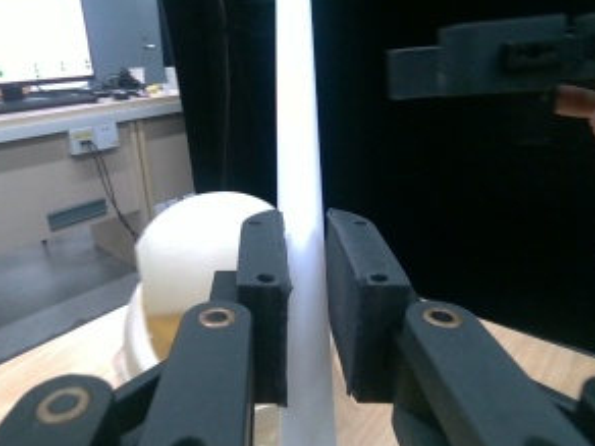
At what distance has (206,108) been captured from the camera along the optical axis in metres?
1.467

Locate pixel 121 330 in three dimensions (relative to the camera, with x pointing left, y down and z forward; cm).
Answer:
(21.0, 12.9, 50.6)

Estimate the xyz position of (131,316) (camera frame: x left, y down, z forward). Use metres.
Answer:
(0.098, 0.055, 0.251)

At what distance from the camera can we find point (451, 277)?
1.119 meters

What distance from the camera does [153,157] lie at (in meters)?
1.611

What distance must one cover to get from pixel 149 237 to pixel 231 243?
0.045 meters

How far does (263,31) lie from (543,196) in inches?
34.53

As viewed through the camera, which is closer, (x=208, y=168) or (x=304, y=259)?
(x=304, y=259)

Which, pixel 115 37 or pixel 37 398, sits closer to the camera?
pixel 37 398

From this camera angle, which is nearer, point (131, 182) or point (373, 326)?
point (373, 326)

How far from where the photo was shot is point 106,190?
1.501 meters

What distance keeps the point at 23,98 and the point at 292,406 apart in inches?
72.34

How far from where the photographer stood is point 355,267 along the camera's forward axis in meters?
0.082

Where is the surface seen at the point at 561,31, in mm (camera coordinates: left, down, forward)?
(-89, -65, 157)

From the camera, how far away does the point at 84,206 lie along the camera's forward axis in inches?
57.64

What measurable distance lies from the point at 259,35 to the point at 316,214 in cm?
133.9

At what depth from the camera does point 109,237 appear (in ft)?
6.176

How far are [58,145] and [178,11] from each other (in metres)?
0.567

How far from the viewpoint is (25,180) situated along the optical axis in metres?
1.299

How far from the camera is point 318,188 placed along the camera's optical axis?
0.401 ft

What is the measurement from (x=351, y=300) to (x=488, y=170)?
989 millimetres

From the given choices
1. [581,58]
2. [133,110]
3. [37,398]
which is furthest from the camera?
[133,110]

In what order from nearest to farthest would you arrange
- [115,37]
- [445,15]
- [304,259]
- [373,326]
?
[373,326]
[304,259]
[445,15]
[115,37]
